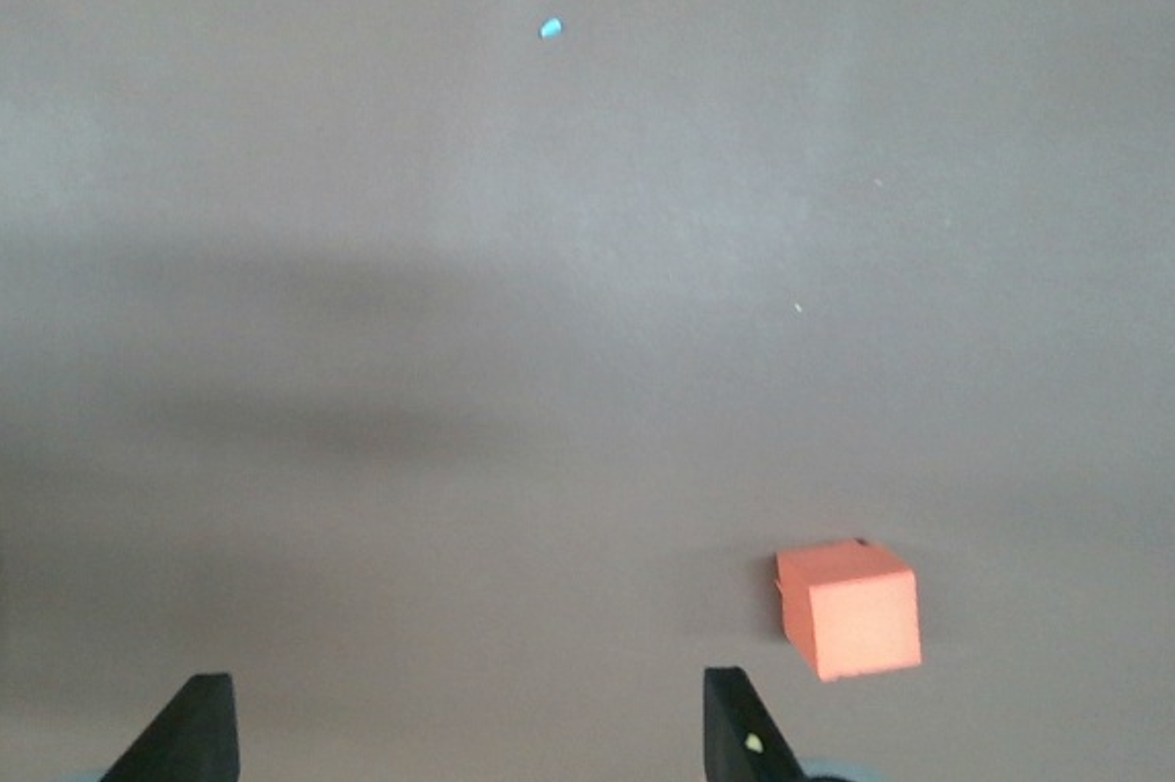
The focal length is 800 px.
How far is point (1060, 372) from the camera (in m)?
0.493
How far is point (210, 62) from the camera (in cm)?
45.4
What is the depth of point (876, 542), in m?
0.513
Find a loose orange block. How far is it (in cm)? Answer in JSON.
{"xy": [849, 610], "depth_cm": 45.8}
